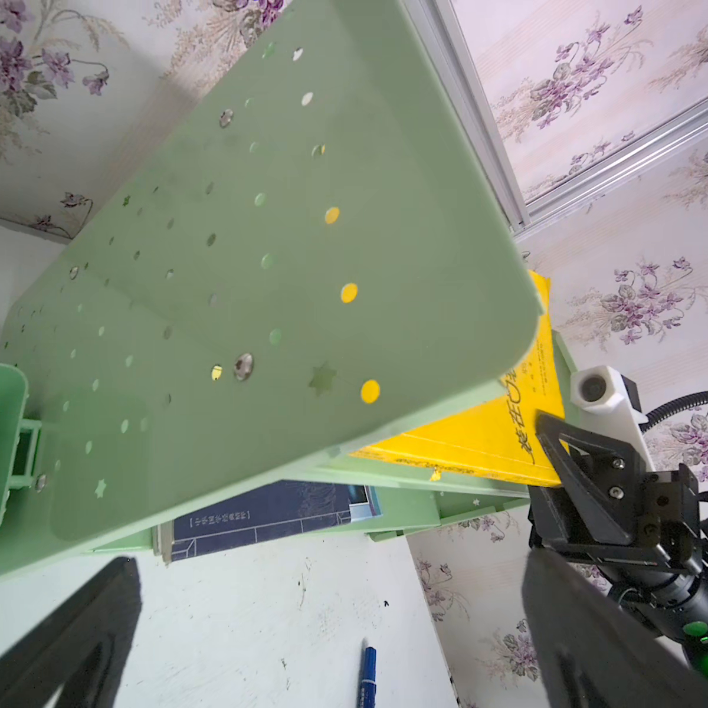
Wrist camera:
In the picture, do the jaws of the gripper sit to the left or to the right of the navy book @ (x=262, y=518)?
right
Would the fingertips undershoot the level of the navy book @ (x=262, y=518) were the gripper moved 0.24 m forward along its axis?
Nope
